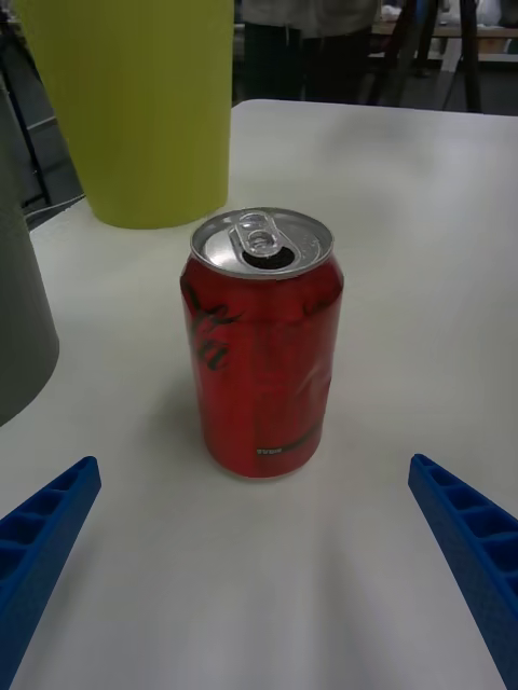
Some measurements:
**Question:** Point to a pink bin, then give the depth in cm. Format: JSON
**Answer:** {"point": null, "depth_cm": null}

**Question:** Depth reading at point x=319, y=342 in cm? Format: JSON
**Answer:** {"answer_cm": 17.0}

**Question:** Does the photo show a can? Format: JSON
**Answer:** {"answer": true}

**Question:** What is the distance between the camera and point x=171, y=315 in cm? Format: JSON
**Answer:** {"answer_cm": 33.6}

